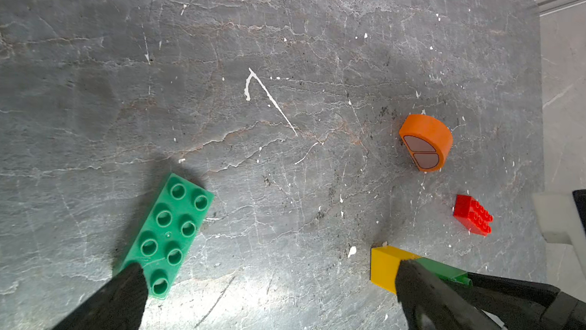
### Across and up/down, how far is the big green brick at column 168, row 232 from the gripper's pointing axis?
Left by 2.5 inches, down by 1.3 inches.

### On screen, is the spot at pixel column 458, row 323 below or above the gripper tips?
Below.

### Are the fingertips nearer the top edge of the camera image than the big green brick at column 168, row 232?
No.

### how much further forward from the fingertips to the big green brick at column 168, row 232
2.1 inches.

